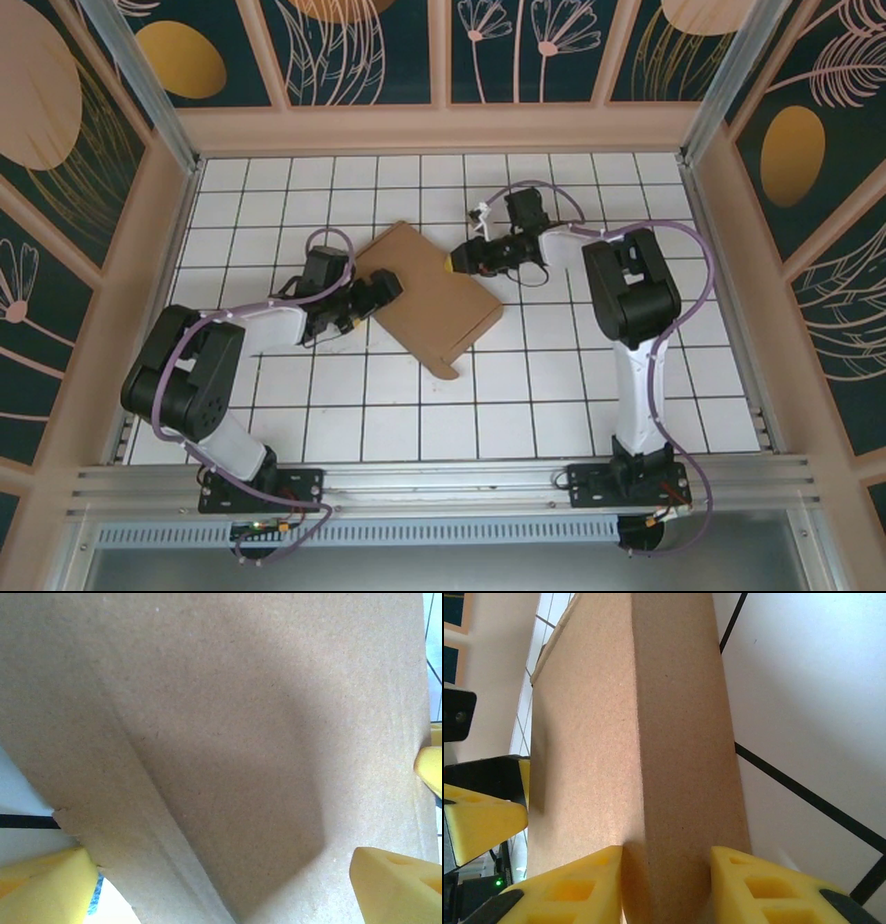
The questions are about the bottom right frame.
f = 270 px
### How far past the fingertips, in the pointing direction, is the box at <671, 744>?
22 millimeters

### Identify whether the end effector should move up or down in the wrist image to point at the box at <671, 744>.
up

